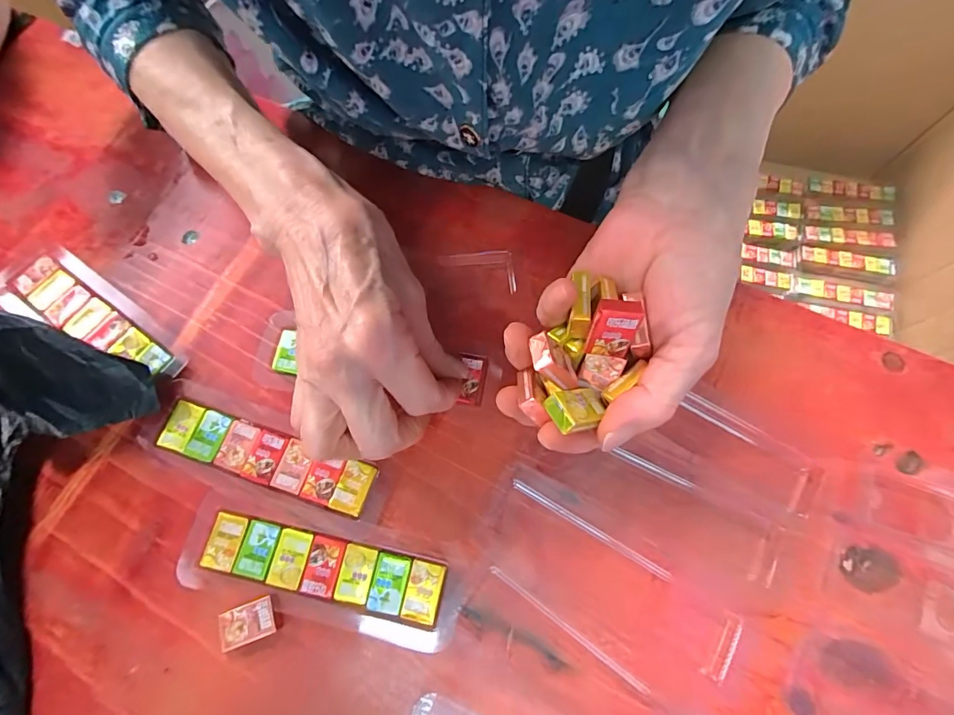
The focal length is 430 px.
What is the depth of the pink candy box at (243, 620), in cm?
20.7
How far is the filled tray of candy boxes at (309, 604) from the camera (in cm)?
21.4
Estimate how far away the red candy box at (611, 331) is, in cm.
17.3
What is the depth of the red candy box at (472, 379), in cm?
24.1
